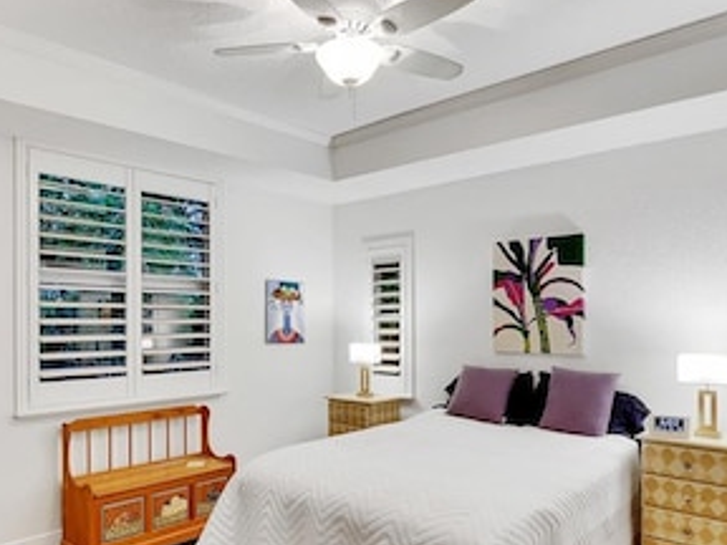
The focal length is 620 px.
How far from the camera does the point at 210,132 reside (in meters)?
3.87

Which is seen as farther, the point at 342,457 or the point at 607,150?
the point at 607,150

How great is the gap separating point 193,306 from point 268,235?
907mm

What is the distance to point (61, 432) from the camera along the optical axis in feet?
11.6

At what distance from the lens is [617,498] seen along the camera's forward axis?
296 cm

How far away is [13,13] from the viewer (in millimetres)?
2770

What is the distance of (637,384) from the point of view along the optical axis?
367 cm

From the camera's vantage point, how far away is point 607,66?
329 centimetres

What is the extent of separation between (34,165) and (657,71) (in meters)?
3.35

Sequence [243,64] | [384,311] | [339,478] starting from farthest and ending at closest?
[384,311] > [243,64] > [339,478]

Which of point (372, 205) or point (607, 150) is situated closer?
point (607, 150)

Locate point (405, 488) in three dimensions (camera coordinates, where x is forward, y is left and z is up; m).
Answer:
(2.52, -0.17, -0.89)

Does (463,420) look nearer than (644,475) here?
No

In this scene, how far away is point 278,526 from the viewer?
2669mm

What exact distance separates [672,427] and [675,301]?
78 cm

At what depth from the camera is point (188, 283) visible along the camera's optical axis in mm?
4330

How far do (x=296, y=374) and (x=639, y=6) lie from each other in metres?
3.49

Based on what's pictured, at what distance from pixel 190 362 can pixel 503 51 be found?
2.81 metres

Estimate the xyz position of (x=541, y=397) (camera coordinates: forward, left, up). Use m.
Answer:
(3.87, -1.10, -0.79)

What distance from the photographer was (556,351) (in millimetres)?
3998

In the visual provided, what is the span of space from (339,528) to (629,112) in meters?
2.45

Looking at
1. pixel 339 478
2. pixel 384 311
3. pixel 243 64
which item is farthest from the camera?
pixel 384 311

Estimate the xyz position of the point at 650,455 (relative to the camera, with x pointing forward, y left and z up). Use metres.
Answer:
(3.10, -1.43, -0.92)
